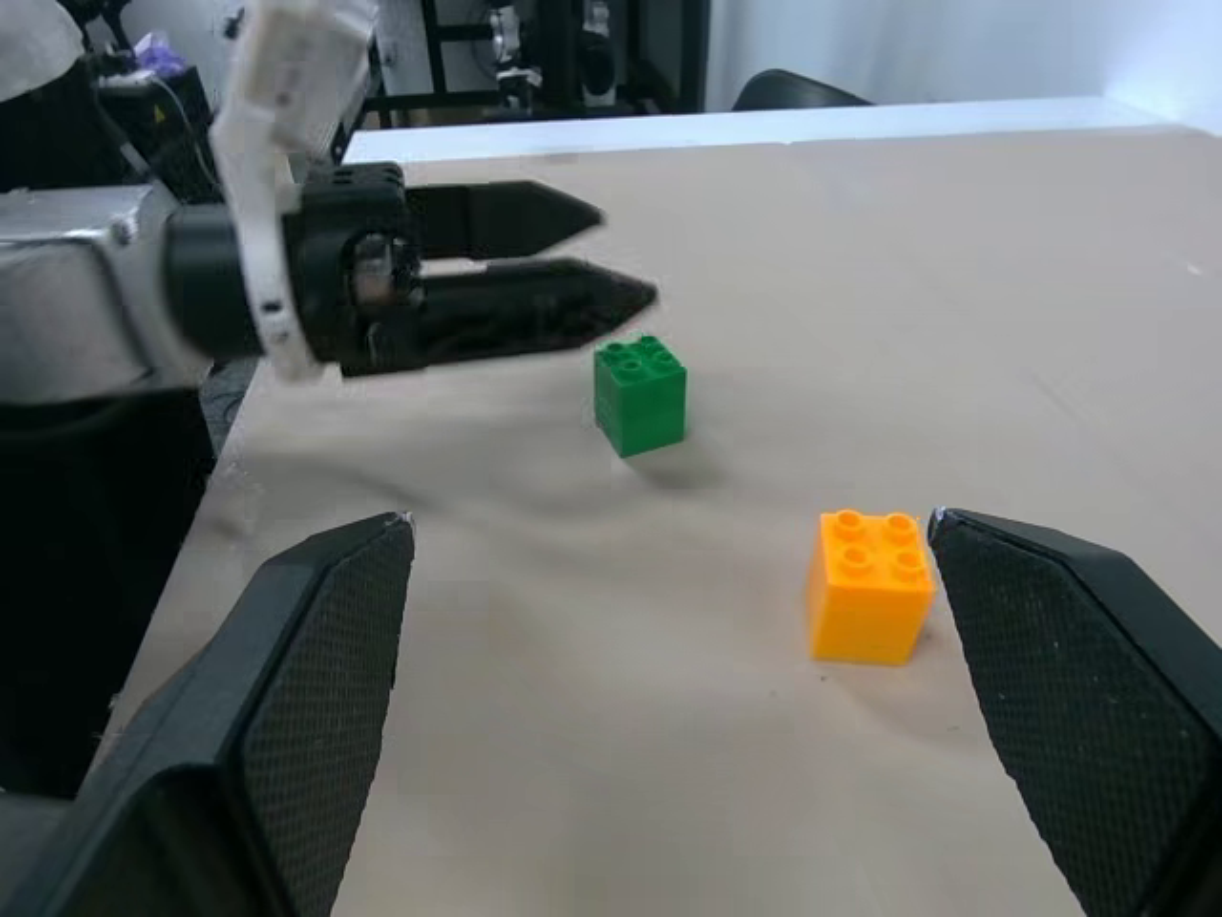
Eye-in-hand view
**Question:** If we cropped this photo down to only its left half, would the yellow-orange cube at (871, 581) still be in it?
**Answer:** no

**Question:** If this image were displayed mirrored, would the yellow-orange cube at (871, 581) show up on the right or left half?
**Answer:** left

